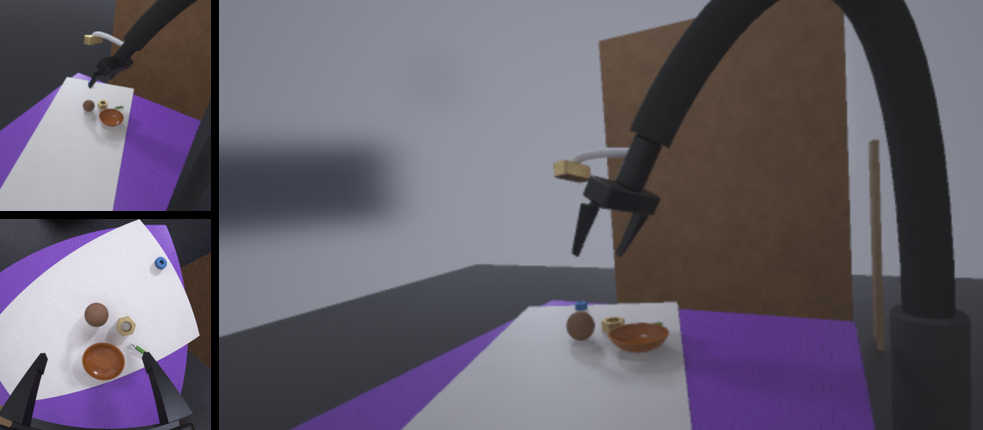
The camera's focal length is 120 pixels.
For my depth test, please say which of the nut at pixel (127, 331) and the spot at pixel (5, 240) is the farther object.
The spot at pixel (5, 240).
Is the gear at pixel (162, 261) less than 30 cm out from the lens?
Yes.
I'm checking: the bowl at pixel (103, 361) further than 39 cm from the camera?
No.
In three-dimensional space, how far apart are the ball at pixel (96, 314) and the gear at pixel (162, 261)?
16.5 cm.
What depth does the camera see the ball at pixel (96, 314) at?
19.7 cm.
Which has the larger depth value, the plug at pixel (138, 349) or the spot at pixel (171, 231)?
The spot at pixel (171, 231).
